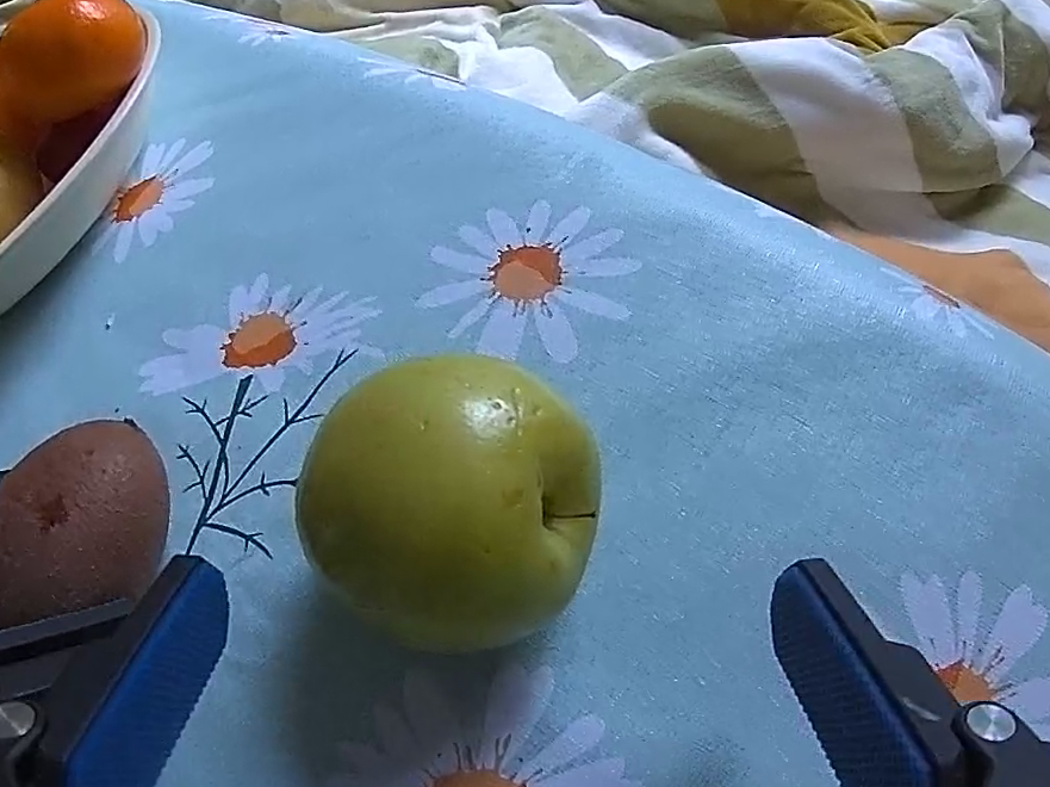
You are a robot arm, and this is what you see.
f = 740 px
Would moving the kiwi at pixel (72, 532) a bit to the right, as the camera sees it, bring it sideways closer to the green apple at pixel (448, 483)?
yes
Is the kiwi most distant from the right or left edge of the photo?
right
